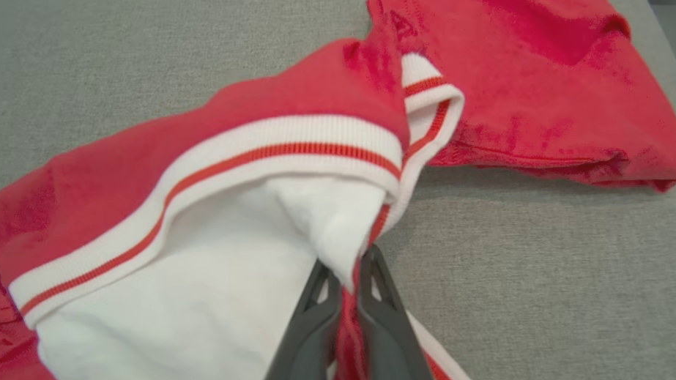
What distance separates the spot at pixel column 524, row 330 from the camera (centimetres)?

17.3 cm

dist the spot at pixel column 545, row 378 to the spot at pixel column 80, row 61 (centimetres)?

35.4 cm

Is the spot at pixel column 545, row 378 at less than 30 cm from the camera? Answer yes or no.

yes

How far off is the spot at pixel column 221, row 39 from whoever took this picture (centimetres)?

26.6 cm

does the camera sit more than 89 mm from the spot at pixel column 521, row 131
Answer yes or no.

yes

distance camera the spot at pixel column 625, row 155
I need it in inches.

6.1 in

